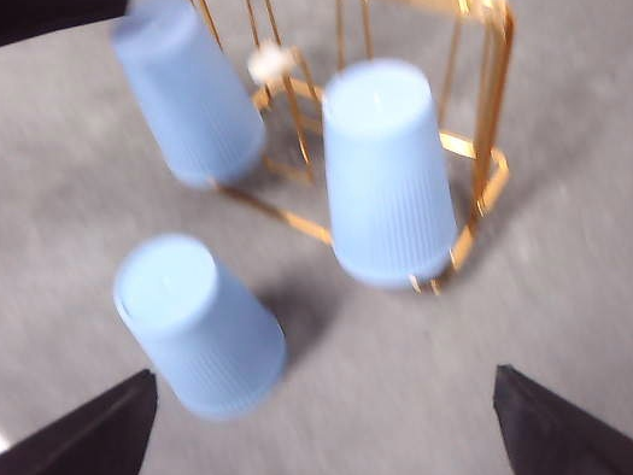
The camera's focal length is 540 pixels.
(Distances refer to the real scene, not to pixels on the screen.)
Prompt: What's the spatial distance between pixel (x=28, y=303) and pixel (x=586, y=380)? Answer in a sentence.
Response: Taking depth into account, pixel (x=28, y=303) and pixel (x=586, y=380) are 40.5 cm apart.

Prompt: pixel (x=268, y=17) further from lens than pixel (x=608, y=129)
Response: Yes

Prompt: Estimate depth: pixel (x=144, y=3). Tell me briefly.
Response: Pixel (x=144, y=3) appears at a camera distance of 35.1 cm.

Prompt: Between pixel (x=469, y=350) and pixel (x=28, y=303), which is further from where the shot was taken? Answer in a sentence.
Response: In this photo, of pixel (x=28, y=303) and pixel (x=469, y=350), the more distant one is pixel (x=28, y=303).

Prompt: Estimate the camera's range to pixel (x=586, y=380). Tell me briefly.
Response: Judging by eye, pixel (x=586, y=380) is 32.8 cm from the camera.

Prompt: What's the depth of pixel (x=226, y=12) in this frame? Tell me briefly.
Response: Pixel (x=226, y=12) has a depth from the camera of 59.1 cm.

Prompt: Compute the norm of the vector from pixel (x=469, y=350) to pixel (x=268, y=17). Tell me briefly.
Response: As the crow flies, pixel (x=469, y=350) to pixel (x=268, y=17) is 40.5 cm.

